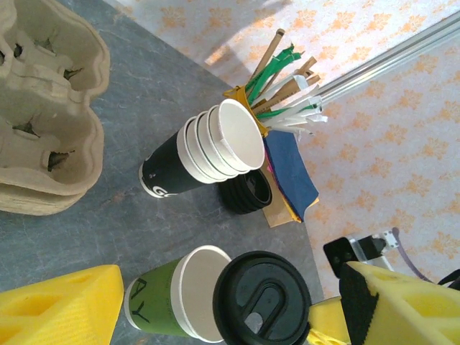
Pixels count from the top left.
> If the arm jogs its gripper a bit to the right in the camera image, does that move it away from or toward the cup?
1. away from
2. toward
1
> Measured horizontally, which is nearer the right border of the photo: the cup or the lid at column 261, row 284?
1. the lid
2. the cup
1
